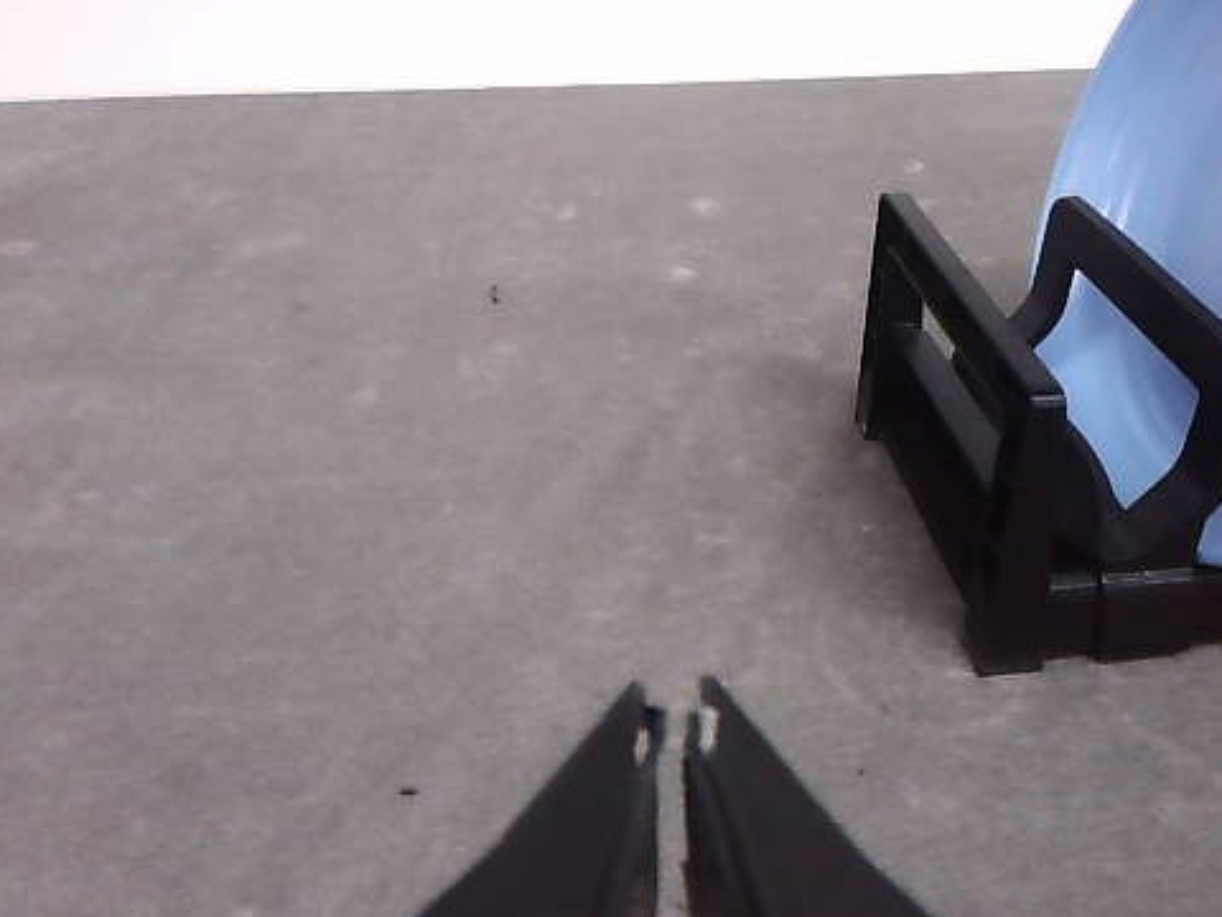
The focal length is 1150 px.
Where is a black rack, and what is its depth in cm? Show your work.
Location: (1065, 574)
Edges: (1154, 263), (1154, 655)
Size in the image = 655 - 263 = 392 px
Physical size: about 9.8 cm
Distance from the camera = focal length * physical size / size in the image = 1150 * 9.8 / 392 = 28.8 cm
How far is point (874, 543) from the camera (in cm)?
32.7
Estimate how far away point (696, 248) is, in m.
0.500
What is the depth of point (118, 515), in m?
0.343
